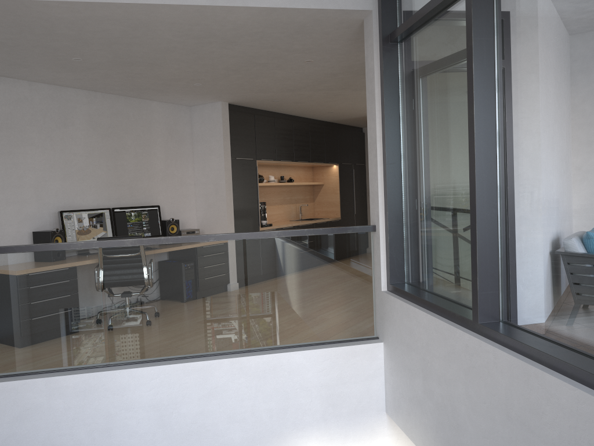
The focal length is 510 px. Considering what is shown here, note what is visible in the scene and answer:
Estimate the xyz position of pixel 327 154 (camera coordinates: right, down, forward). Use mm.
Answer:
(576, -1299, 9725)

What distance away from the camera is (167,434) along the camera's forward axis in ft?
12.0

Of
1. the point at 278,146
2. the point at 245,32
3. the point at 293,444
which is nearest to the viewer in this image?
the point at 293,444

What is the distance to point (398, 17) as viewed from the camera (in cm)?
377

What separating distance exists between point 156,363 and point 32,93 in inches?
142

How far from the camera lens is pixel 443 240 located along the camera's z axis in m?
3.27

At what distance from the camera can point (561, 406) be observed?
2029 millimetres

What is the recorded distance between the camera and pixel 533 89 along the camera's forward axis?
7.69 ft

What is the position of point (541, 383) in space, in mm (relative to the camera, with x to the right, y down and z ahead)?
(1017, 667, 2139)

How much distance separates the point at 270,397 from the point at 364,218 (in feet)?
24.8

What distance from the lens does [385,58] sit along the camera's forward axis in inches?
149

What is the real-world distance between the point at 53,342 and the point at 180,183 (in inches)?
160

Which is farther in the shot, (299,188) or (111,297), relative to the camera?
(299,188)

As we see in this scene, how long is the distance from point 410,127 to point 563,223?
1.64 m

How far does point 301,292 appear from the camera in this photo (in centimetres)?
392

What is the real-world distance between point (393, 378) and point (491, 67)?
228cm

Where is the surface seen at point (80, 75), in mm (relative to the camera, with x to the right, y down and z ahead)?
(-2270, -1551, 5403)

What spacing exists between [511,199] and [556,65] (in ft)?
2.17

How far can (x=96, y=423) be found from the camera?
140 inches

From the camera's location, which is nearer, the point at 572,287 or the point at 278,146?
the point at 572,287

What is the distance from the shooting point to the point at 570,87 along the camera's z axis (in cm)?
212

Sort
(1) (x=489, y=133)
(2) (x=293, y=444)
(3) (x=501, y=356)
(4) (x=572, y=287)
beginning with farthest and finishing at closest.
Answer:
(2) (x=293, y=444) → (1) (x=489, y=133) → (3) (x=501, y=356) → (4) (x=572, y=287)

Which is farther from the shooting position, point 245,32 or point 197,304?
point 245,32
